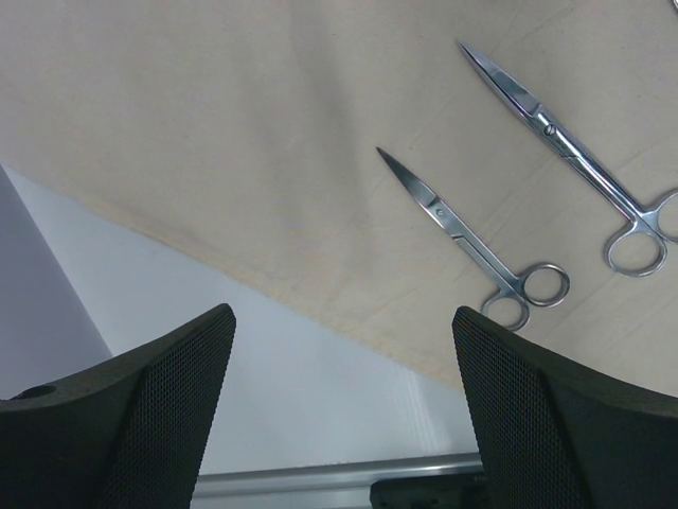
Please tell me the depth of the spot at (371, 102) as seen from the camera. 20.5 centimeters.
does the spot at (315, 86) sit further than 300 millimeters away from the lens No.
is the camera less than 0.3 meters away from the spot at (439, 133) Yes.
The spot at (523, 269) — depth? 23.2 centimeters.
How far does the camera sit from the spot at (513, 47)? 18.7 centimeters.
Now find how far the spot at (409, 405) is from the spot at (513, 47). 22.4 centimeters.
